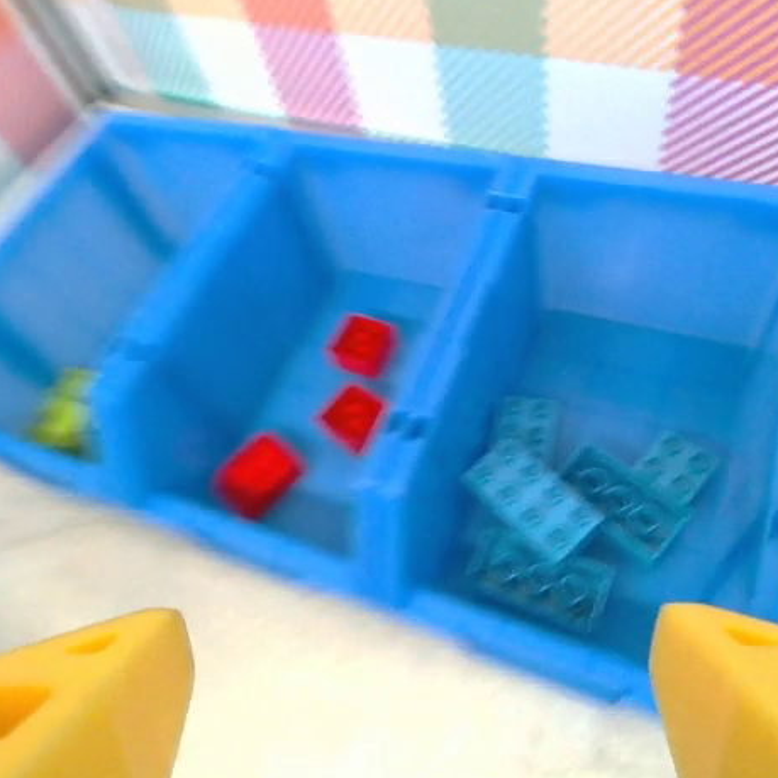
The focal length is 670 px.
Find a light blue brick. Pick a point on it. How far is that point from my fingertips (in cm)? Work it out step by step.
Where the fingertips would meet: pixel (419, 641), depth ~ 9.3 cm
Light blue brick: pixel (644, 519), depth ~ 33.8 cm
Forward = object depth - fingertip depth = 33.8 - 9.3 = 24.5 cm
Right of the fingertips ~ 11.9 cm
Down from the fingertips ~ 3.1 cm
Distance = sqrt(forward**2 + right**2 + down**2) = sqrt(24.5**2 + 11.9**2 + 3.1**2) = 27.4 cm
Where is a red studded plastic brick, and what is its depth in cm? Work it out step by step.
Location: (265, 468)
Edge pixels: (229, 503), (286, 446)
Span in the image = sqrt((286 - 229)**2 + (503 - 446)**2) = 81 px
Physical span ~ 4.8 cm
Depth = focal length * physical span / span in the image = 670 * 4.8 / 81 = 39.7 cm
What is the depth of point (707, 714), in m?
0.08
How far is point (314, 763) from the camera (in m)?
0.32
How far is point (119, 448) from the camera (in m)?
0.34
